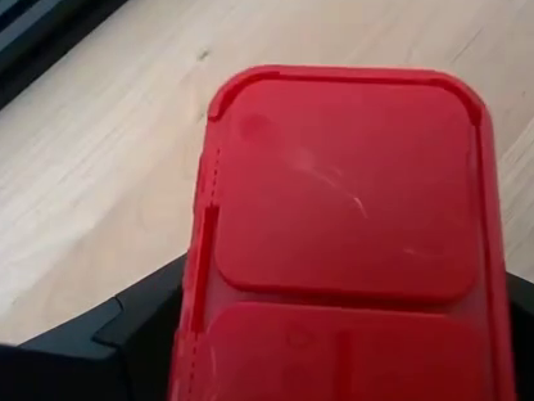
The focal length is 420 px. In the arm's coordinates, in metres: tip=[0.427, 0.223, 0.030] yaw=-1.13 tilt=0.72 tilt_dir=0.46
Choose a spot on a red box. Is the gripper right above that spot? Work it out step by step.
Red box: at (344, 319)
Spot straight below the gripper: (321, 269)
Error right in the picture ~ 0.000 m
Error up in the picture ~ -0.017 m
Picture right, in the arm's axes = (cos(yaw), sin(yaw)) = (cos(-1.13), sin(-1.13)) = (0.427, -0.904)
Picture up, in the arm's axes = (-sin(yaw), cos(yaw)) = (0.904, 0.427)
Move = error right * picture right + error up * picture up = 0.000 * (0.427, -0.904) + (-0.017) * (0.904, 0.427) = (-0.015, -0.007) m
Goal = tip + move = (0.427, 0.223) + (-0.015, -0.007) = (0.412, 0.216) m
Distance to move = sqrt((-0.015)**2 + (-0.007)**2) = 0.017 m
Lined up (within 0.02 m)? 0.017 < 0.02, so yes
